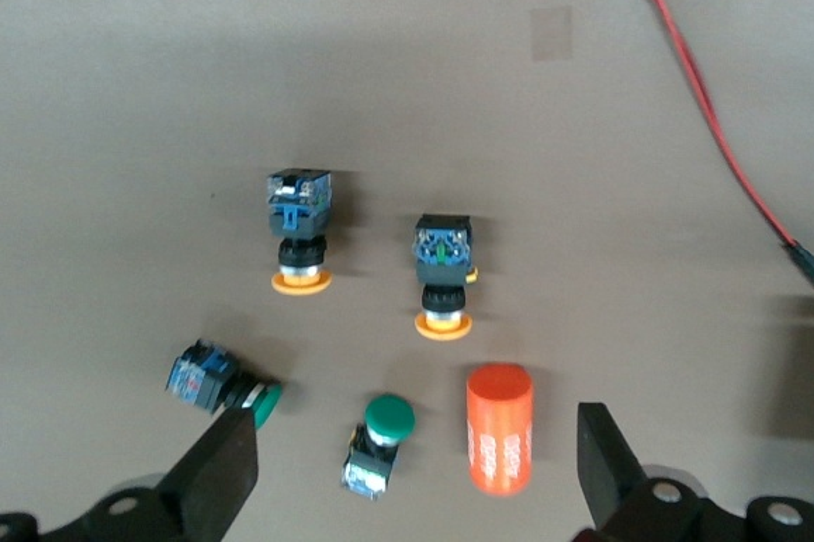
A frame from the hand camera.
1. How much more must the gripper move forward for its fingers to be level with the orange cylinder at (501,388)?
Around 0.209 meters
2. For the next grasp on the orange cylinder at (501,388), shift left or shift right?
Right
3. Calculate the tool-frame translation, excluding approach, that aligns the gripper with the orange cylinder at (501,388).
Right: 0.043 meters, down: 0.080 meters
